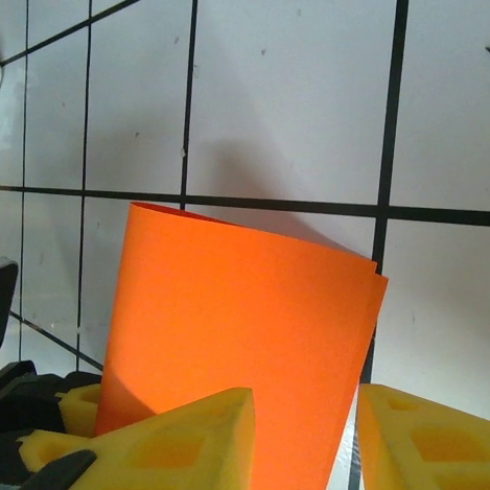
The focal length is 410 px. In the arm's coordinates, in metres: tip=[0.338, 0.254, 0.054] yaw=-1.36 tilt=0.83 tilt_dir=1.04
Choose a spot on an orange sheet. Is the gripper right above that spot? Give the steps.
Orange sheet: pixel (225, 307)
Where the gripper would land: (389, 372)
Offset right in the picture ≈ -0.040 m
Offset up in the picture ≈ 0.021 m
Picture right, in the arm's axes = (cos(yaw), sin(yaw)) = (cos(-1.36), sin(-1.36)) = (0.209, -0.978)
Picture up, in the arm's axes = (-sin(yaw), cos(yaw)) = (0.978, 0.209)
Move = offset right × picture right + offset up × picture up = -0.040 × (0.209, -0.978) + 0.021 × (0.978, 0.209) = (0.012, 0.044) m
New position = tip + move = (0.338, 0.254) + (0.012, 0.044) = (0.350, 0.298) m
Distance to move = √(0.012² + 0.044²) = 0.046 m
Lined up (within 0.02 m)? 0.046 ≥ 0.02, so no
